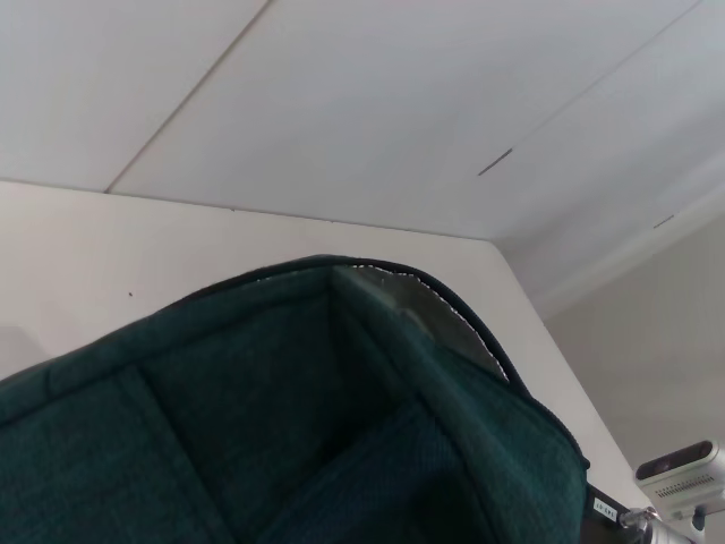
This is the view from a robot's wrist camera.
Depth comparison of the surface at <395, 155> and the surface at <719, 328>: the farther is the surface at <719, 328>.
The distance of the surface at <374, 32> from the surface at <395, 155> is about 17.5 centimetres.
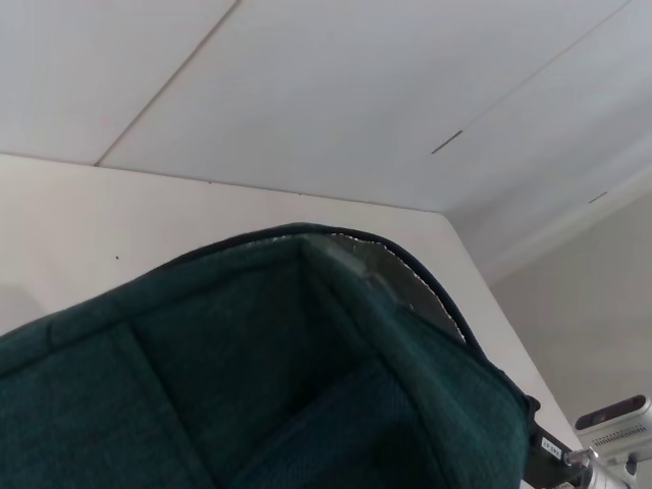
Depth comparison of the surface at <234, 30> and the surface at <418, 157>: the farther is the surface at <418, 157>.
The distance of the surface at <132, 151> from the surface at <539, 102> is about 47.5 centimetres.
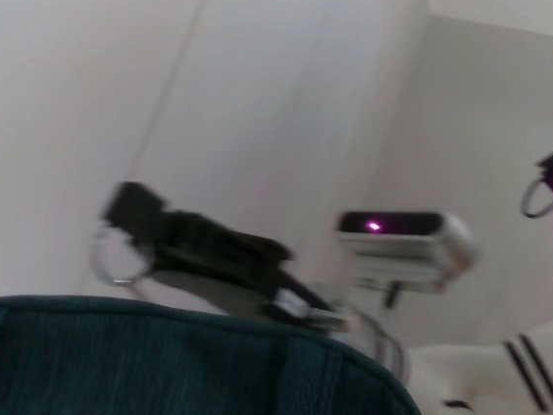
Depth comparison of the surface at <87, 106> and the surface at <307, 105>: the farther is the surface at <307, 105>.
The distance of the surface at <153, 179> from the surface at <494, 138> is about 127.5 centimetres.
